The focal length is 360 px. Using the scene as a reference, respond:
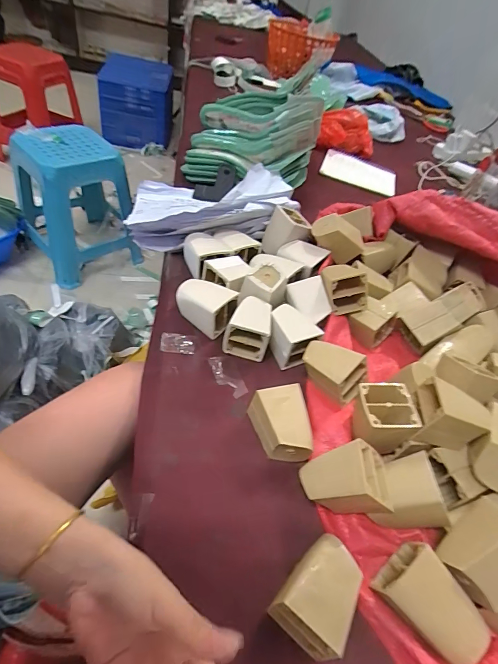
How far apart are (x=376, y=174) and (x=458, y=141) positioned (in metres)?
0.369

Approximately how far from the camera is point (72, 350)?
41.64 inches

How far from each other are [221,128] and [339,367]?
635 mm

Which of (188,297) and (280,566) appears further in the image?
(188,297)

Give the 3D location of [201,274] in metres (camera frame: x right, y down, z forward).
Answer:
(-0.072, -0.089, 0.557)

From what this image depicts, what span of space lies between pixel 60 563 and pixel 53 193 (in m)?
1.292

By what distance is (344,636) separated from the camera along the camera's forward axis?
27.9 centimetres

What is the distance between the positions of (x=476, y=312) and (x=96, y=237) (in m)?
1.638

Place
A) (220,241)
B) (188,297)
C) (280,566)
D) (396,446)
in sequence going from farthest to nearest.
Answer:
(220,241) > (188,297) > (396,446) > (280,566)

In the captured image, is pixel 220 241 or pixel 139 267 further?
pixel 139 267

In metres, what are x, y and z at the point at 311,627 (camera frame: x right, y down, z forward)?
(0.048, 0.228, 0.279)

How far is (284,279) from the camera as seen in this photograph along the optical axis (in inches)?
20.90

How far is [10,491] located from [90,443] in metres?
0.203

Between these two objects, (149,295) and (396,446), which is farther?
(149,295)

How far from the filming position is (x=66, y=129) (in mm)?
1277

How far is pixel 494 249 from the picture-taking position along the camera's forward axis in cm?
58.0

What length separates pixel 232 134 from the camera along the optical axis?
2.600 feet

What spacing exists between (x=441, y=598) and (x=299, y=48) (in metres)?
1.693

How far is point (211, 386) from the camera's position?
1.547 ft

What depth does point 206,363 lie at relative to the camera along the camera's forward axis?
1.620 feet

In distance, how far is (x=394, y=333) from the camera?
58.2 centimetres

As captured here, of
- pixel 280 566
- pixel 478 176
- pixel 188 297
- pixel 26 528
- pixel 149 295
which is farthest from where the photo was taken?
pixel 149 295

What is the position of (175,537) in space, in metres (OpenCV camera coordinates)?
(-0.072, 0.200, 0.354)
